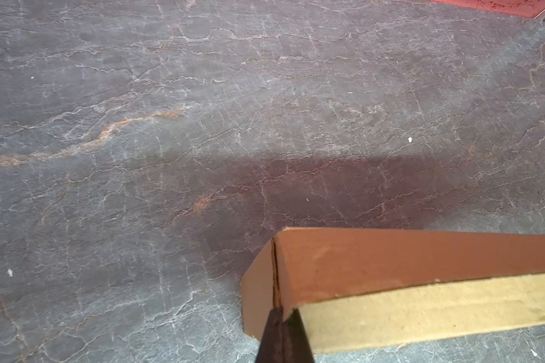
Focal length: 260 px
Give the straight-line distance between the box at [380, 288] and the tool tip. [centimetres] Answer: 3.9 cm
